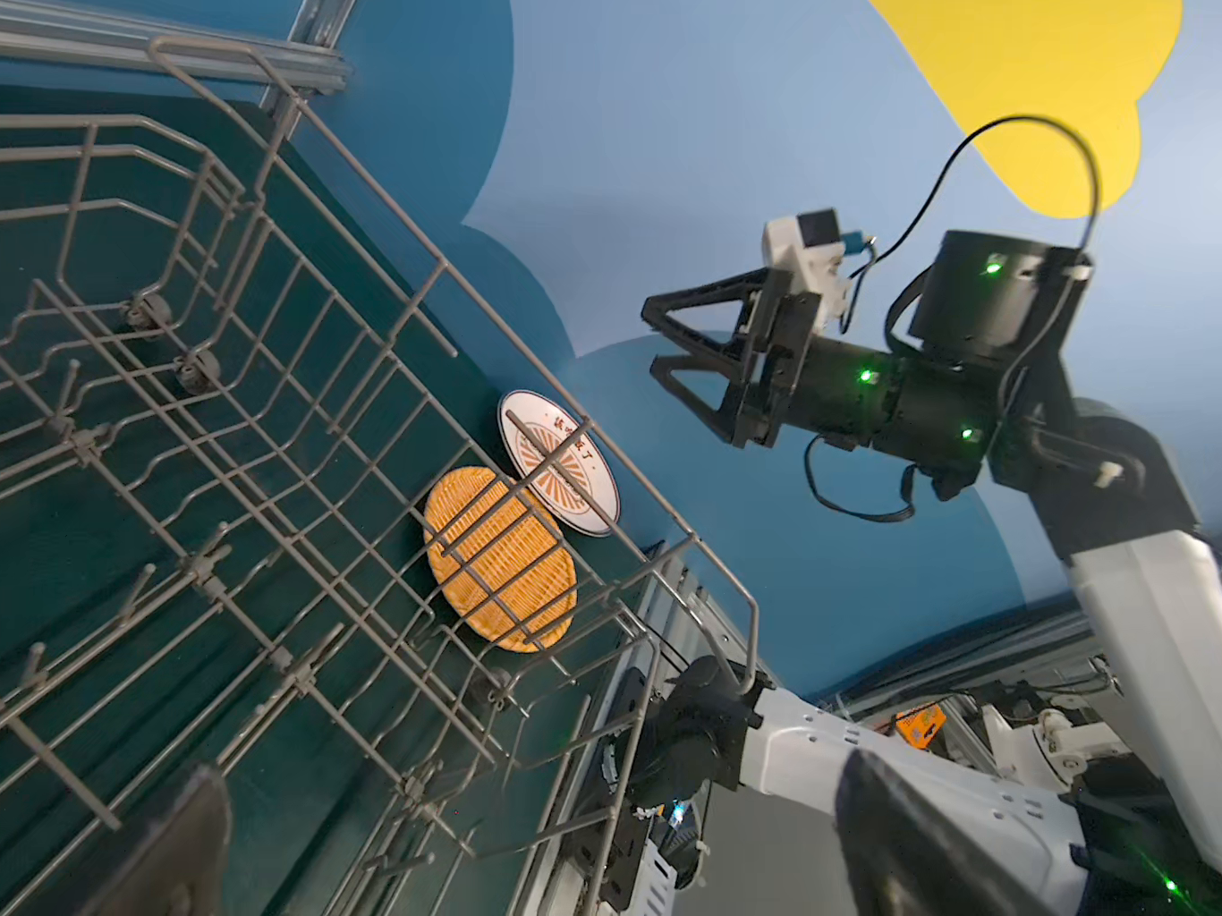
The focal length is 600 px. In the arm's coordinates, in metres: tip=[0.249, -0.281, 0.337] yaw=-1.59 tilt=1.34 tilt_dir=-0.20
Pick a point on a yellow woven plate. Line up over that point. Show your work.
Yellow woven plate: at (482, 612)
Going straight down, the gripper lands: below the image
Offset right in the image ≈ 0.188 m
Offset up in the image ≈ 0.248 m
Image right, in the arm's axes = (cos(yaw), sin(yaw)) = (cos(-1.59), sin(-1.59)) = (-0.019, -1.000)
Image up, in the arm's axes = (-sin(yaw), cos(yaw)) = (1.000, -0.019)
Move = offset right · image right + offset up · image up = 0.188 · (-0.019, -1.000) + 0.248 · (1.000, -0.019) = (0.244, -0.193) m
New position = tip + move = (0.249, -0.281) + (0.244, -0.193) = (0.493, -0.474) m
Length of the move = √(0.244² + (-0.193)²) = 0.311 m
Lined up before moving (within 0.02 m)? 0.311 ≥ 0.02, so no
